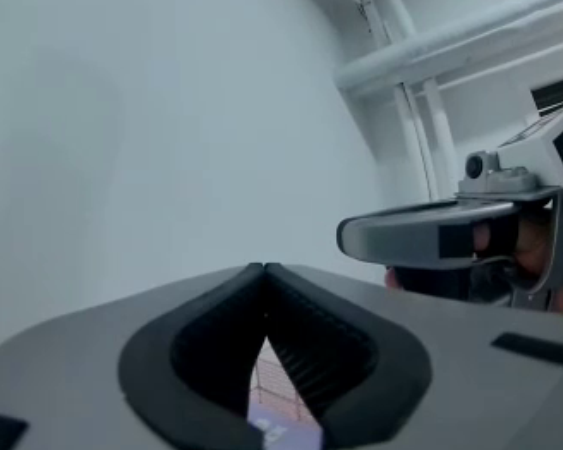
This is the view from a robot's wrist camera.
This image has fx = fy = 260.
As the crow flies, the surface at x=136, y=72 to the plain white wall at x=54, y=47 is 7.2 inches.
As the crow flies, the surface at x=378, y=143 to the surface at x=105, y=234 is 65.2 inches.
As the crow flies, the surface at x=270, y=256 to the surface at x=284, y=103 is 21.4 inches.
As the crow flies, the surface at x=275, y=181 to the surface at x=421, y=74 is 40.2 inches.
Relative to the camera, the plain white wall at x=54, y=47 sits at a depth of 11.4 inches.
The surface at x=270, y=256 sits 31.6 inches from the camera.
